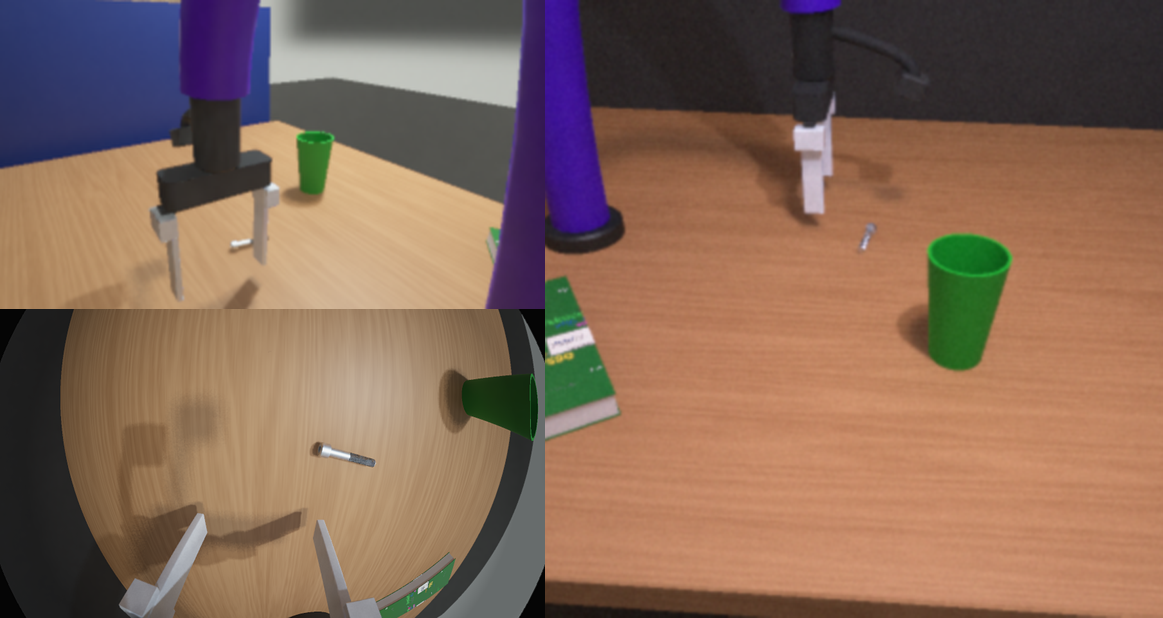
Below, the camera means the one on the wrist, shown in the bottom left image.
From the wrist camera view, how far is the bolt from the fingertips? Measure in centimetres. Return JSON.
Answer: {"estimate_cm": 9.5}
